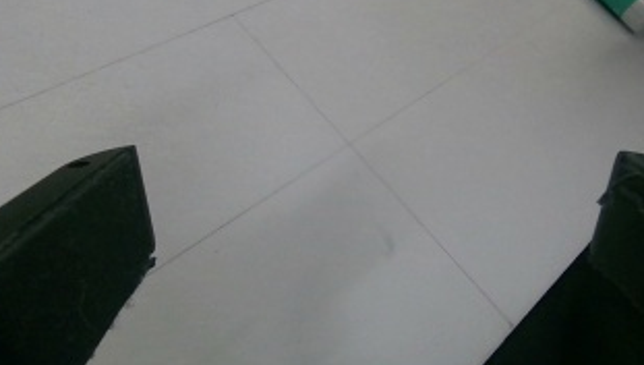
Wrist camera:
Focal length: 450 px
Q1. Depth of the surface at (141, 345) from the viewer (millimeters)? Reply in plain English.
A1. 155 mm from the camera.

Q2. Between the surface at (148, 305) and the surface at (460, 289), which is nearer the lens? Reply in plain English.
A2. The surface at (148, 305).

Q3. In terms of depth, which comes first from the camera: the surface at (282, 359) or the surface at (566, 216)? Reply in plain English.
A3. The surface at (282, 359) is the nearer one.

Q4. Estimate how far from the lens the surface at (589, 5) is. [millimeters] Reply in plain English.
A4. Its depth is about 300 mm.

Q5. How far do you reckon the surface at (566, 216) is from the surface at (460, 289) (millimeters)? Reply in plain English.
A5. I get 73 mm.

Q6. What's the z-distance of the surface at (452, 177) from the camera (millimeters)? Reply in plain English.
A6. Depth: 212 mm.

